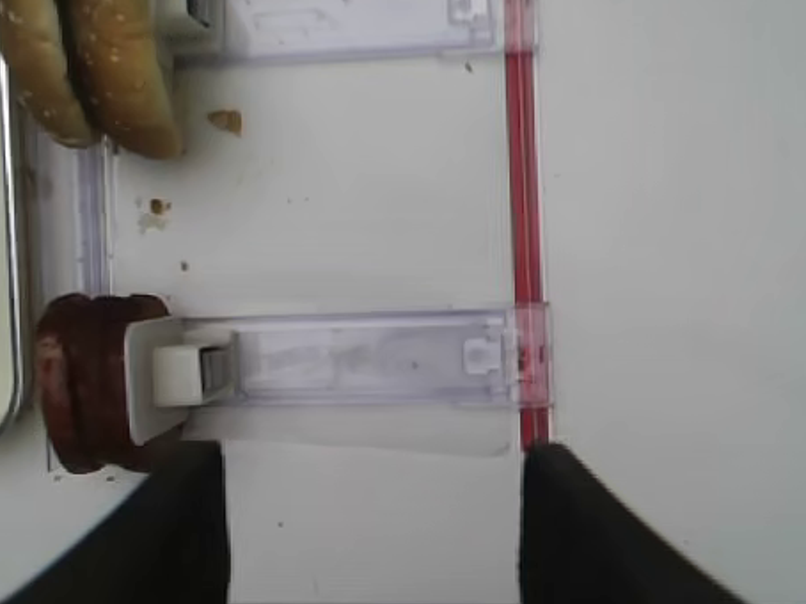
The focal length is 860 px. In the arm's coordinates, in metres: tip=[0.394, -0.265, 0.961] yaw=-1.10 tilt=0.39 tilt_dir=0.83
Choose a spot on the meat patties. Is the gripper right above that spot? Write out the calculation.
Meat patties: pixel (89, 384)
Going straight down, the gripper lands at: (448, 353)
Offset right in the picture ≈ -0.111 m
Offset up in the picture ≈ -0.006 m
Picture right, in the arm's axes = (cos(yaw), sin(yaw)) = (cos(-1.10), sin(-1.10)) = (0.454, -0.891)
Picture up, in the arm's axes = (-sin(yaw), cos(yaw)) = (0.891, 0.454)
Move = offset right × picture right + offset up × picture up = -0.111 × (0.454, -0.891) + (-0.006) × (0.891, 0.454) = (-0.056, 0.096) m
Target = tip + move = (0.394, -0.265) + (-0.056, 0.096) = (0.338, -0.169) m
Distance to move = √((-0.056)² + 0.096²) = 0.111 m
Lined up (within 0.02 m)? 0.111 ≥ 0.02, so no
